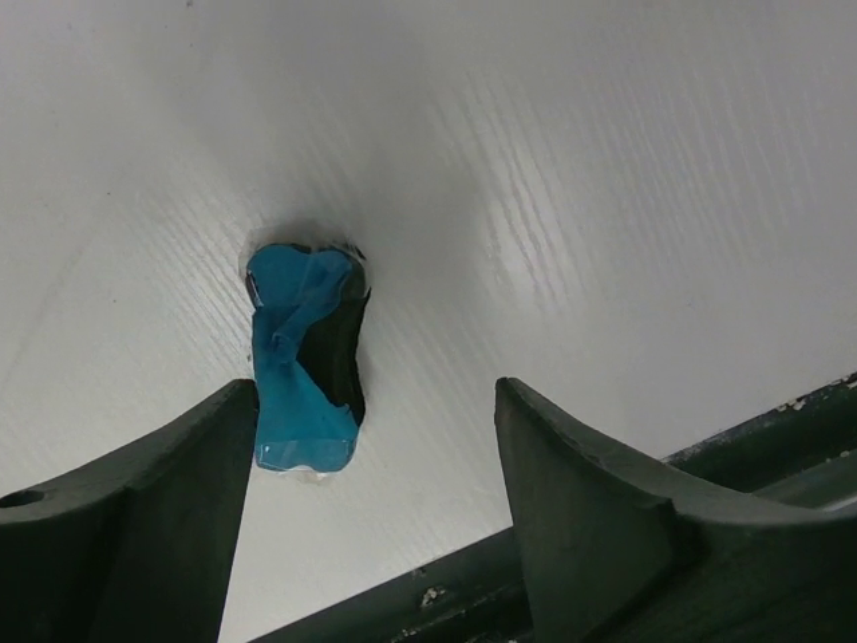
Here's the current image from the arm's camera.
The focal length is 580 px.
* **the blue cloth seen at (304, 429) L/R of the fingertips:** Left
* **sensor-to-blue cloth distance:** 17.7 cm
